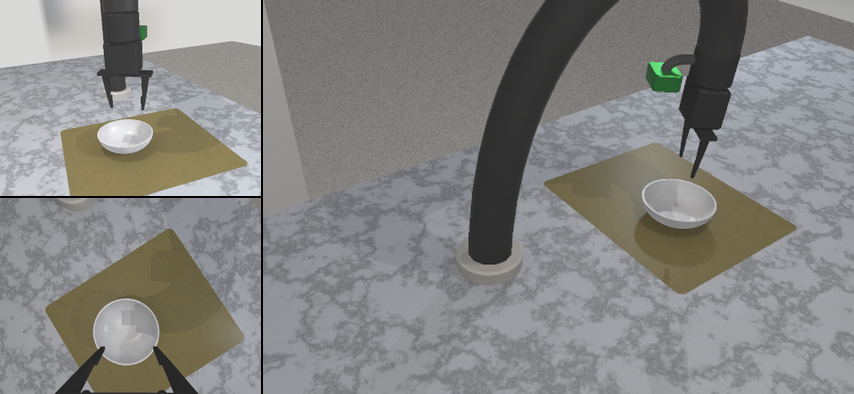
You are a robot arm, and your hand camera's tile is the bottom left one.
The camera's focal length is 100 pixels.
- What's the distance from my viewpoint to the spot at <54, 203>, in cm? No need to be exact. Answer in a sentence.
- The spot at <54, 203> has a depth from the camera of 22 centimeters.
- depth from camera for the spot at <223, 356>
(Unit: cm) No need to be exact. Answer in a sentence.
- The distance from the camera to the spot at <223, 356> is 20 centimeters.
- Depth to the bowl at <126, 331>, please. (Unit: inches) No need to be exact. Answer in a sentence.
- Looking through the camera, the bowl at <126, 331> is about 8 inches away.
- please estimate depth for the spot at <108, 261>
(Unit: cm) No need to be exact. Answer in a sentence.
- The depth of the spot at <108, 261> is 21 centimeters.
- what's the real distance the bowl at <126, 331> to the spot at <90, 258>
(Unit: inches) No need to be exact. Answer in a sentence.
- Measured in 3D, the distance from the bowl at <126, 331> to the spot at <90, 258> is 7 inches.
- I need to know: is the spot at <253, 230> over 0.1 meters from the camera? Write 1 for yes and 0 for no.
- 1
